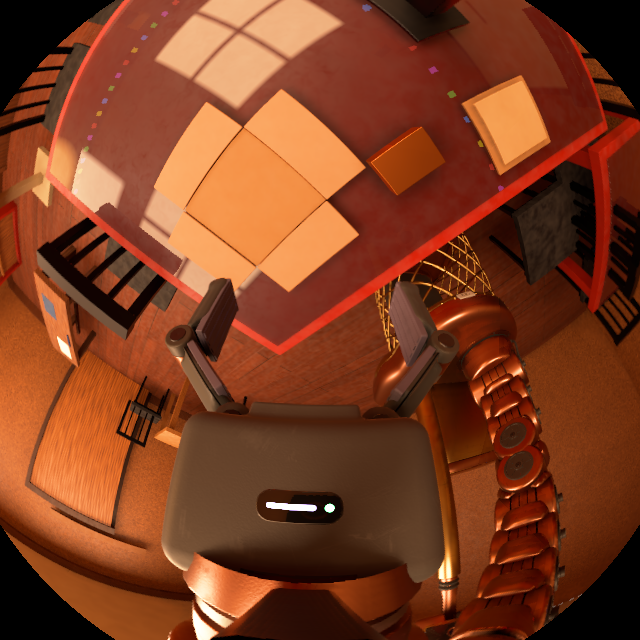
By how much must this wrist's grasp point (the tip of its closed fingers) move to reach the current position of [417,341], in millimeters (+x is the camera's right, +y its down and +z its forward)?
(49, 25, -37)

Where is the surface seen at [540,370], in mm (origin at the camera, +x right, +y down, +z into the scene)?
(2617, 599, 1768)

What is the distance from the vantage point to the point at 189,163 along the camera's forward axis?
32.9 cm

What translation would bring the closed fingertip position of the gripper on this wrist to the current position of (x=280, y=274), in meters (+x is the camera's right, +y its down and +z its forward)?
(-0.088, -0.090, 0.385)

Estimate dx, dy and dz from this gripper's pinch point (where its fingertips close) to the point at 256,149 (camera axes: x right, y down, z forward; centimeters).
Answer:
(-11.3, -30.0, 19.5)

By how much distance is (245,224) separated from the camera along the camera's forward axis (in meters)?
0.437

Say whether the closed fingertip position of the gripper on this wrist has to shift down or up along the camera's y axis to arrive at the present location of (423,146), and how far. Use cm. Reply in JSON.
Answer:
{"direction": "up", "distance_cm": 28.2}

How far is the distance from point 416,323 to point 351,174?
1.242 feet

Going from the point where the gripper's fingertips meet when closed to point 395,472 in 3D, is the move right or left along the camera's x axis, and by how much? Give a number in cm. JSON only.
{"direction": "right", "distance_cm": 2.2}

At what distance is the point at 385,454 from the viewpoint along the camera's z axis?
1.86 inches

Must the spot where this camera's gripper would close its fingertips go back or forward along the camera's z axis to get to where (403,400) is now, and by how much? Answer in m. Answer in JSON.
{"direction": "back", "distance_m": 0.058}

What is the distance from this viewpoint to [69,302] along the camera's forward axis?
0.966m

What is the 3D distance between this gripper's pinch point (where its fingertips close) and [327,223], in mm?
350

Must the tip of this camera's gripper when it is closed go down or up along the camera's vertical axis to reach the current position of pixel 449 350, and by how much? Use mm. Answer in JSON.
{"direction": "down", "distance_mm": 29}

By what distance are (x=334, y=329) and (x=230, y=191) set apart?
1382 millimetres

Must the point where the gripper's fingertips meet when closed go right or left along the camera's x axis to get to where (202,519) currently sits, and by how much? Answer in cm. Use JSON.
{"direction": "left", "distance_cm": 2.2}

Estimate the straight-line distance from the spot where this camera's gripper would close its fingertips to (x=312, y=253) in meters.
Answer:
0.371

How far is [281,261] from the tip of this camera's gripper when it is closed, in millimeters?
388

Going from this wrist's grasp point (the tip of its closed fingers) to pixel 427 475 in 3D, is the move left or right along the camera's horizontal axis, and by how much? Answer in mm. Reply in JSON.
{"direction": "right", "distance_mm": 30}

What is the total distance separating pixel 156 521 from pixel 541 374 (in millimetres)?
5296
